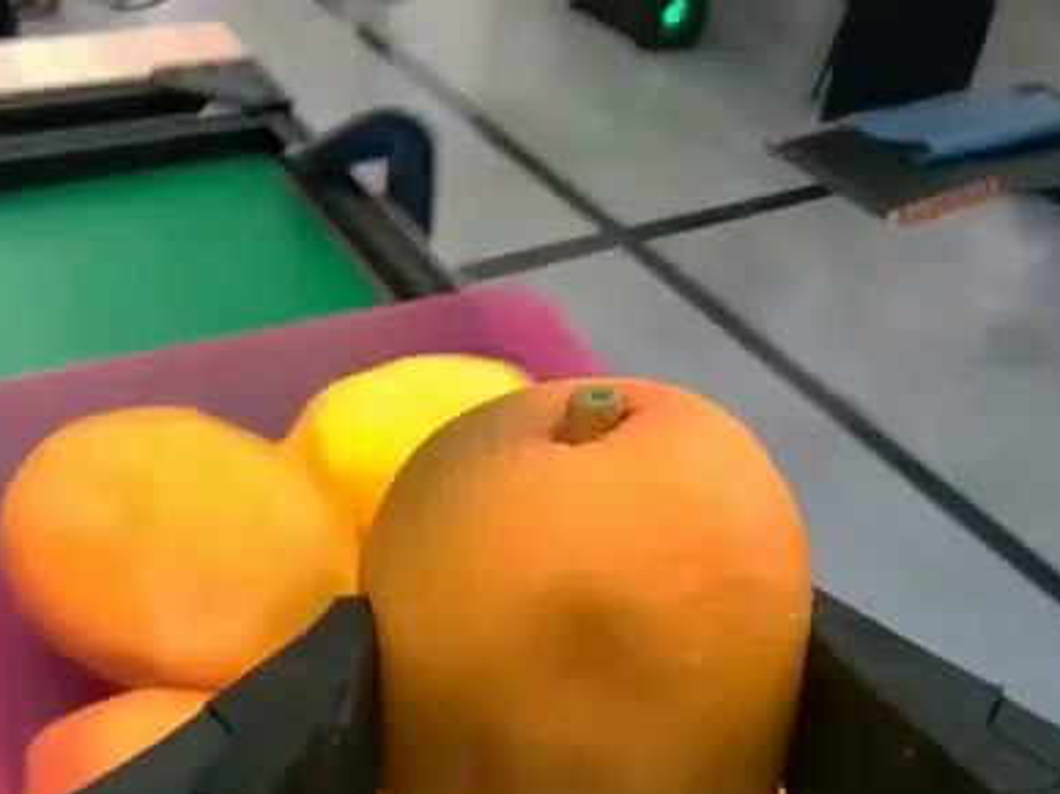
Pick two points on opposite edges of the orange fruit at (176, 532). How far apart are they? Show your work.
Physical size ≈ 7.3 cm
Endpoints: (47, 639), (278, 450)
Size in the image = √((278 − 47)² + (639 − 450)²) = 298 px
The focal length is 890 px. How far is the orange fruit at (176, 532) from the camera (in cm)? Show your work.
Distance = focal length × physical size / size in the image = 890 × 7.3 / 298 = 21.8 cm
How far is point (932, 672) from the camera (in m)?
0.080
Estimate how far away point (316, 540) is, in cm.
22.5
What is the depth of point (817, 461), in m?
1.674
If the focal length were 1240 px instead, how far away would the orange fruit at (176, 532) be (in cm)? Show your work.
Distance = focal length × physical size / size in the image = 1240 × 7.3 / 298 = 30.4 cm
